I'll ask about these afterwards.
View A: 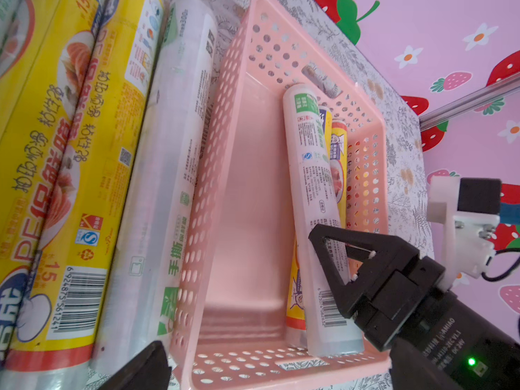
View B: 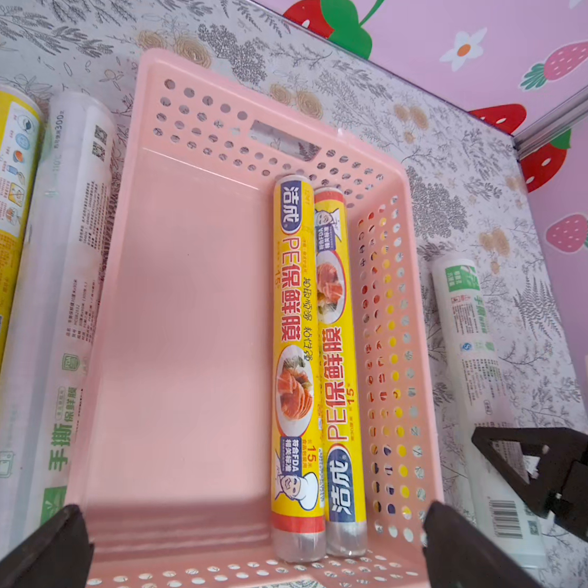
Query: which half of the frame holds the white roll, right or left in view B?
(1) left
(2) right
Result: 2
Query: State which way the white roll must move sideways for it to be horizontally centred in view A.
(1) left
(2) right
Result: 2
